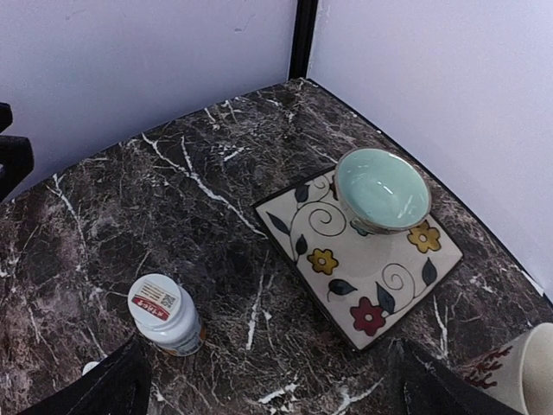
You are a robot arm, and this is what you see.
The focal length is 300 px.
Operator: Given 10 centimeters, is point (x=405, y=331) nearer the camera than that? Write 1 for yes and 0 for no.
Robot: 0
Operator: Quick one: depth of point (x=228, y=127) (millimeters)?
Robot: Somewhere near 464 millimeters.
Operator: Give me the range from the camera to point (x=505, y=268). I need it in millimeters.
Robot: I'd say 341 millimeters.
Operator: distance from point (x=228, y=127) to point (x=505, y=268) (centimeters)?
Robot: ~49.2 centimeters
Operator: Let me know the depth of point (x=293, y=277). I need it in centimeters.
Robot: I'd say 32.1 centimeters.
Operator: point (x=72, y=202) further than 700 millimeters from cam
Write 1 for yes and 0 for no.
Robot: 0
